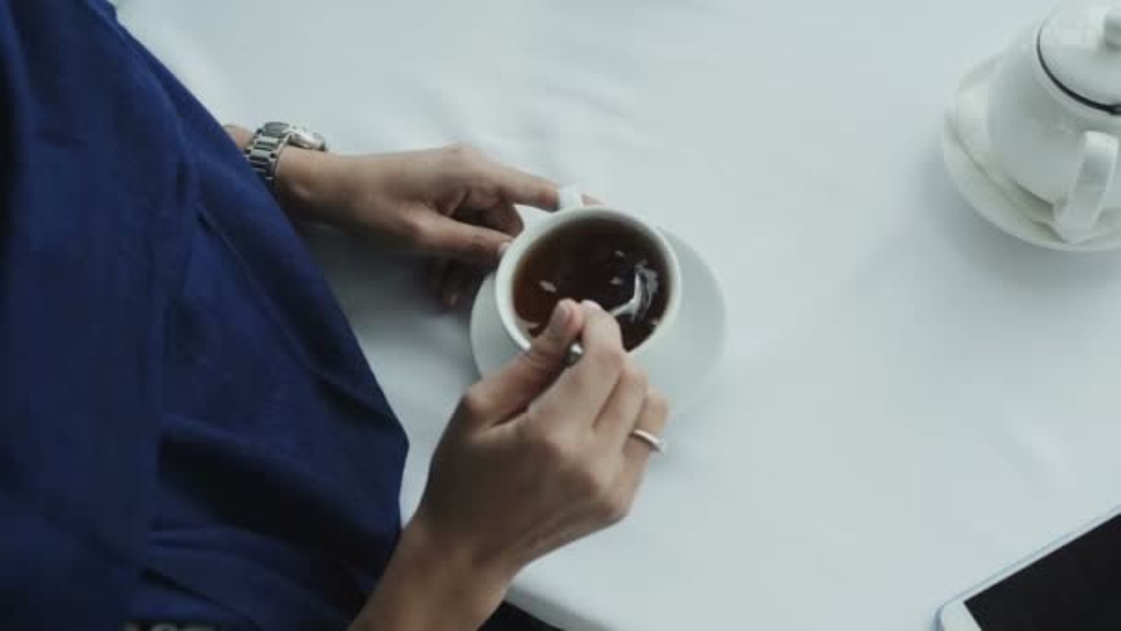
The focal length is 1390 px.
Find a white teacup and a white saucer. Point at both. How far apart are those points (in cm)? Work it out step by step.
White teacup: at (570, 218), depth ≈ 77.3 cm
White saucer: at (660, 362), depth ≈ 75.7 cm
Gap in the image plane ≈ 9.3 cm
Depth gap = 77.3 − 75.7 = 1.6 cm
Distance = √(gap in the image plane² + depth gap²) = √(9.3² + 1.6²) = 9.4 cm
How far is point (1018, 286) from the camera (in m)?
0.792
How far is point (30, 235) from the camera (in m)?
0.665
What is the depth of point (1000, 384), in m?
0.768
